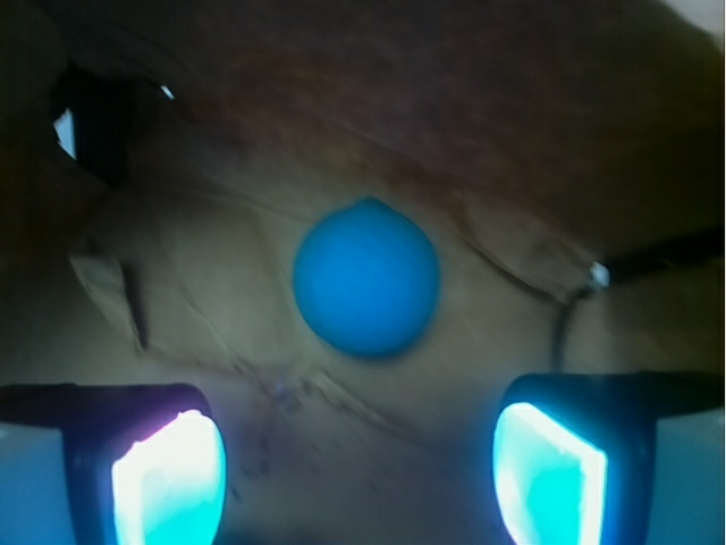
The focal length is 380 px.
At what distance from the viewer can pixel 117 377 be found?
0.108 metres

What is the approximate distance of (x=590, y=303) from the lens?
4.31 inches

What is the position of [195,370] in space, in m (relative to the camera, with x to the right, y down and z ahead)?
(-0.044, 0.027, 0.109)

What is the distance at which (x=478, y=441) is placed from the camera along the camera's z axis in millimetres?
106

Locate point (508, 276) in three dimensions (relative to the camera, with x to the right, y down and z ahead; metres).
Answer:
(0.051, 0.000, 0.116)

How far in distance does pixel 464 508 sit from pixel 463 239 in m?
0.079

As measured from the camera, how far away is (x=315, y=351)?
0.113 m

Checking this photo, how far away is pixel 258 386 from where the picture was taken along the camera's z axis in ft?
0.361

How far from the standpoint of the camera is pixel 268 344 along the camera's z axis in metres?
0.112

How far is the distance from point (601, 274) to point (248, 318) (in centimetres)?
10.6

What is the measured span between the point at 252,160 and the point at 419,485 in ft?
0.350

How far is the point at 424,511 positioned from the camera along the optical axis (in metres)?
0.101

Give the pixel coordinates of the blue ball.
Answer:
(368, 279)

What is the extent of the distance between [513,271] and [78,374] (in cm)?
13.5

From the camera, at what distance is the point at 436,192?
0.385 ft
